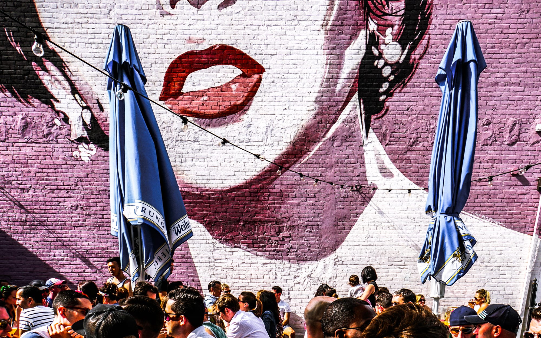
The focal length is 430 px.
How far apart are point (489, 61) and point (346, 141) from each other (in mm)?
2689

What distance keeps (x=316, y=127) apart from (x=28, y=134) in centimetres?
493

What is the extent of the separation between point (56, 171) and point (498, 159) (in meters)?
7.50

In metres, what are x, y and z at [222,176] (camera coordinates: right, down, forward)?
(-0.82, 0.13, 7.45)

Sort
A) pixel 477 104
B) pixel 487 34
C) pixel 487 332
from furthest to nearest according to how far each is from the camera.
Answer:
pixel 487 34, pixel 477 104, pixel 487 332

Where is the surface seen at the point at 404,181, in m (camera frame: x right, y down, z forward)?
(2.27, 0.21, 7.32)

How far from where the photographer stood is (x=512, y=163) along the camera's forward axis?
7.21 metres

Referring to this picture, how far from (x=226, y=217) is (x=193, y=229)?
610mm

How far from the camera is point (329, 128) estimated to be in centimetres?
741

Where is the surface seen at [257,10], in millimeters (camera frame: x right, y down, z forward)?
(-228, -2691, 7375)

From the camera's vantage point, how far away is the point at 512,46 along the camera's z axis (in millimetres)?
7145

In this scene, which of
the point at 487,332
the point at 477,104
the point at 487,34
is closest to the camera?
the point at 487,332

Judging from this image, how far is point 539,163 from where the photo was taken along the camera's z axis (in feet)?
23.5

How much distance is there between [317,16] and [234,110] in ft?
6.90

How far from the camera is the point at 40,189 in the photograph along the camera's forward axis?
24.4ft

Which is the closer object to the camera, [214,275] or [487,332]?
[487,332]

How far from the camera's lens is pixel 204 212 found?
293 inches

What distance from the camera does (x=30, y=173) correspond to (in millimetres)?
7414

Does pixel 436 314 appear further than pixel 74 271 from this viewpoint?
No

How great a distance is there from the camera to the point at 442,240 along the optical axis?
505 centimetres

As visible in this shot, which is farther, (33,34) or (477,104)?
(33,34)

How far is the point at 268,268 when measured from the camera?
7430 millimetres

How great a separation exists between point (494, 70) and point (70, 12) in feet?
23.6
